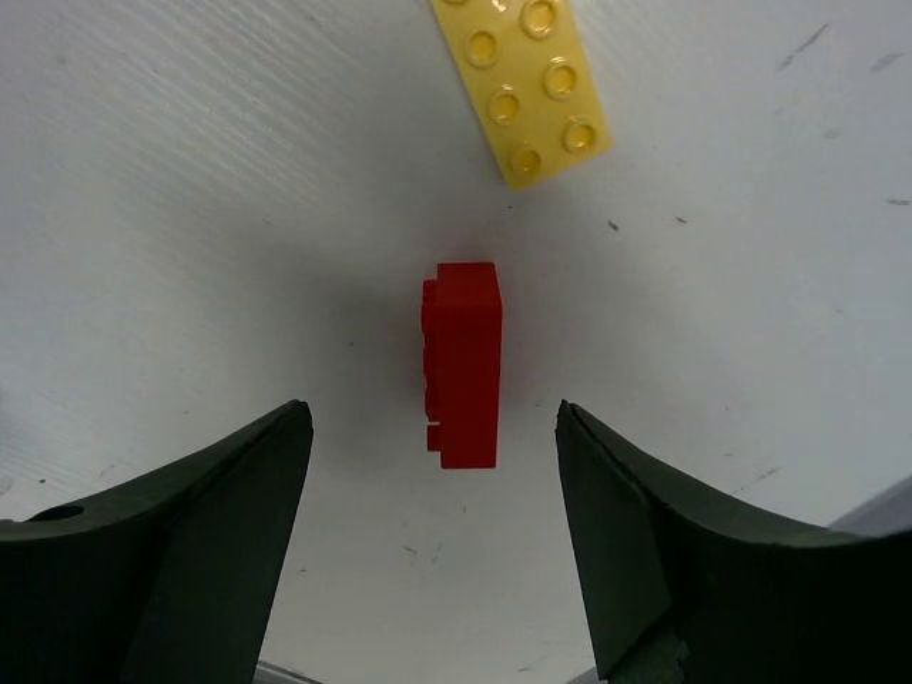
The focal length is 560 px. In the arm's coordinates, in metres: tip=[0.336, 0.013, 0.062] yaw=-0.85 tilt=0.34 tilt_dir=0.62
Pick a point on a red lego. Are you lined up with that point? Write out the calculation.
Red lego: pixel (460, 307)
Spot straight below the gripper: (433, 369)
Error right in the picture ≈ 0.008 m
Error up in the picture ≈ 0.020 m
Picture right, in the arm's axes = (cos(yaw), sin(yaw)) = (cos(-0.85), sin(-0.85)) = (0.660, -0.751)
Picture up, in the arm's axes = (-sin(yaw), cos(yaw)) = (0.751, 0.660)
Move = error right × picture right + error up × picture up = 0.008 × (0.660, -0.751) + 0.020 × (0.751, 0.660) = (0.020, 0.007) m
Target = tip + move = (0.336, 0.013) + (0.020, 0.007) = (0.356, 0.020) m
Length of the move = √(0.020² + 0.007²) = 0.021 m
Lined up (within 0.02 m)? 0.021 ≥ 0.02, so no
